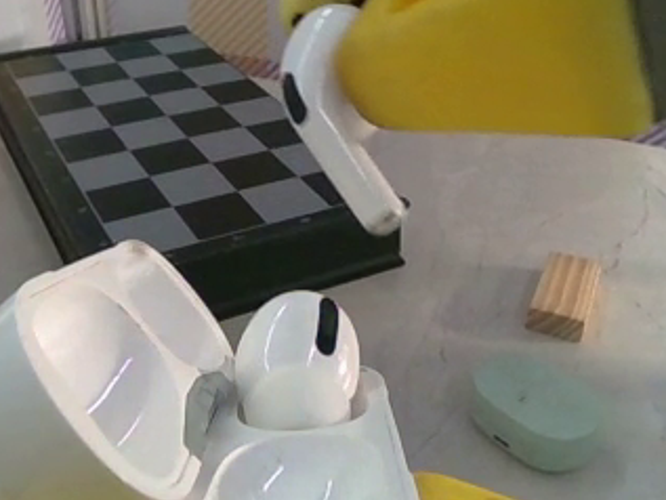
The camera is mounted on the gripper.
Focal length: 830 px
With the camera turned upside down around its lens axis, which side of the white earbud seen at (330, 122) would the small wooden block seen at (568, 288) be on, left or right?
left
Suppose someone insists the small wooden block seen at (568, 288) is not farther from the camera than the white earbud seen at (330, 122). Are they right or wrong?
wrong
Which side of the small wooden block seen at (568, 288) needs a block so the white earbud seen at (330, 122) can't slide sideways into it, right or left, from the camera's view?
left
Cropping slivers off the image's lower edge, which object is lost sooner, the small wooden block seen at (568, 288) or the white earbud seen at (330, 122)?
the small wooden block
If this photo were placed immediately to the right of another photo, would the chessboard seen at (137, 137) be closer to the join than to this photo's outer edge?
yes
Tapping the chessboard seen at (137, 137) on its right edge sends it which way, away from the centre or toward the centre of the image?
away from the centre
